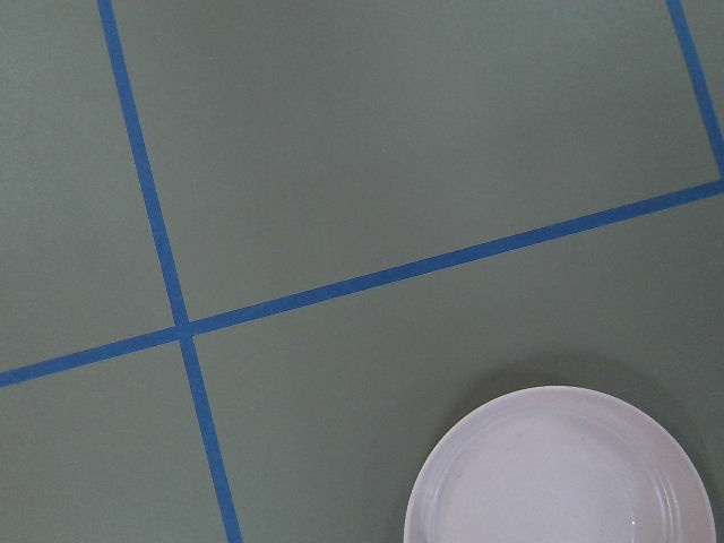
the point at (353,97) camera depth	0.377m
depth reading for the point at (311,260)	0.372m
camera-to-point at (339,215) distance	0.373m
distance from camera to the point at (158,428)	0.367m
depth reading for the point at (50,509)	0.365m
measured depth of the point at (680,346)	0.363m
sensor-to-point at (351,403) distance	0.366m
